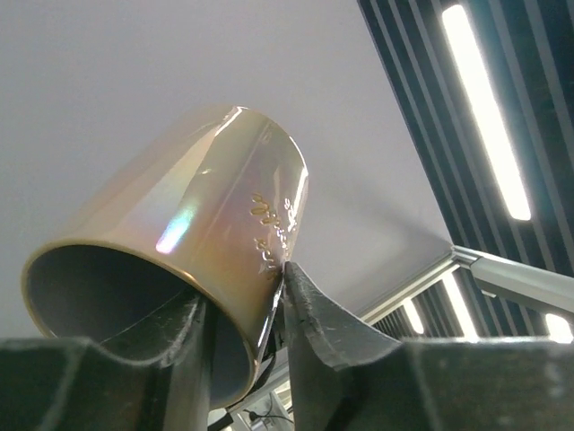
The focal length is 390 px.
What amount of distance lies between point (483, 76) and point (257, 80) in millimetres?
1675

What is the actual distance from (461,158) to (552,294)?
176.5 centimetres

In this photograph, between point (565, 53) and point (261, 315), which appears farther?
point (565, 53)

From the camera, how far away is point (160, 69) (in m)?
0.653

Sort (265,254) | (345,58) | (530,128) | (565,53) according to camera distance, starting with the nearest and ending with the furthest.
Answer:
1. (265,254)
2. (345,58)
3. (565,53)
4. (530,128)

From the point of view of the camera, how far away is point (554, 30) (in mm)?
1674

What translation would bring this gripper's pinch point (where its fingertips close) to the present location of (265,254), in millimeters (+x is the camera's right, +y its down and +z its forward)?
(6, -6, -23)

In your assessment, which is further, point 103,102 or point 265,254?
point 103,102

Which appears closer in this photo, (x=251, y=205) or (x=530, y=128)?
(x=251, y=205)

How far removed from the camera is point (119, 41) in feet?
2.045

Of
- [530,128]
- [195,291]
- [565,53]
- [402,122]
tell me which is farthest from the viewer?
[530,128]

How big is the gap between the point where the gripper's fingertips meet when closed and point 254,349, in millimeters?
44

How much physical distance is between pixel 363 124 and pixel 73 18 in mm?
560

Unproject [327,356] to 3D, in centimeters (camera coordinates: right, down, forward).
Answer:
(0.4, 1.5, 4.1)

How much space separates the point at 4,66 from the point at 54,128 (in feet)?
0.378

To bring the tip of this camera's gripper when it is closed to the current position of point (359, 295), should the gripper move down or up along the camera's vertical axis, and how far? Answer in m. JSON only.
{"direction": "down", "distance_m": 0.157}

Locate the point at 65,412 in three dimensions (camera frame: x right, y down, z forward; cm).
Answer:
(-1.7, 1.6, 2.9)

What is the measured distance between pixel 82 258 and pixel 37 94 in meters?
0.603

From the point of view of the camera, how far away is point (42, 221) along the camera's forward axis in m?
0.620

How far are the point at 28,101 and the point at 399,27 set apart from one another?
7.190ft

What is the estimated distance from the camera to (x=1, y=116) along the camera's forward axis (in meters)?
0.580

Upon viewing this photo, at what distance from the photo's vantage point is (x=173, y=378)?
0.147ft

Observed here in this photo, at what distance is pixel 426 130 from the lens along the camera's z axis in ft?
8.018

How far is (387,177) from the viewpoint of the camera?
0.845 m

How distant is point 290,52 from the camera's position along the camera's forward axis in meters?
0.728

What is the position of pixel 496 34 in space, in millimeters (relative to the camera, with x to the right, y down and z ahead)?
(966, -837, 1854)

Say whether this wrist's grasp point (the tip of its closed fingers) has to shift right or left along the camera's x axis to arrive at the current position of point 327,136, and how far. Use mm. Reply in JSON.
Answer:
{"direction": "right", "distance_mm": 94}
